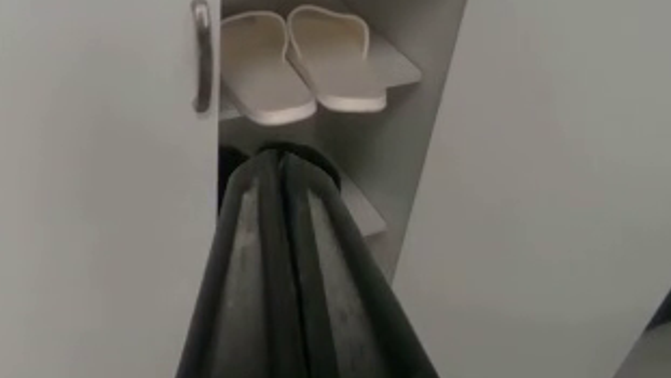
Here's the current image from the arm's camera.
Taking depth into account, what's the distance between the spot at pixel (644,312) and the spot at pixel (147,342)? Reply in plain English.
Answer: Somewhere around 48.6 centimetres.
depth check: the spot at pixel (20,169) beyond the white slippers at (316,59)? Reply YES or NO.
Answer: NO
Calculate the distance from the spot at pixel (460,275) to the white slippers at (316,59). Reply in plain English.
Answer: I get 28.8 centimetres.
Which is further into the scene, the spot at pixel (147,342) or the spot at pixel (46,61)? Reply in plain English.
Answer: The spot at pixel (147,342) is the more distant one.
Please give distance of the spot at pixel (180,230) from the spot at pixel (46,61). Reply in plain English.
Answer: Approximately 20.7 centimetres.
